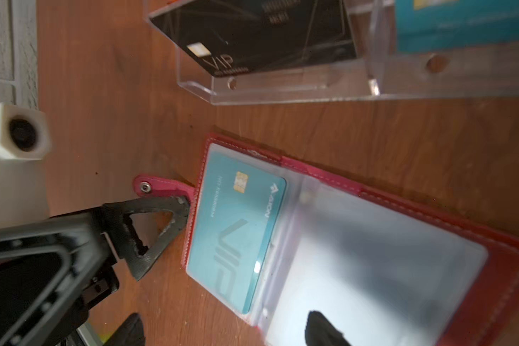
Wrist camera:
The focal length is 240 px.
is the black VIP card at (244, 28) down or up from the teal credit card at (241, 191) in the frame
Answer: up
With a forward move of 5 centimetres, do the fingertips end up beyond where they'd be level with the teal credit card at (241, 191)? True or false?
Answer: false
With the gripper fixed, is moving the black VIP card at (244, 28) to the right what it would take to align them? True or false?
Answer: false
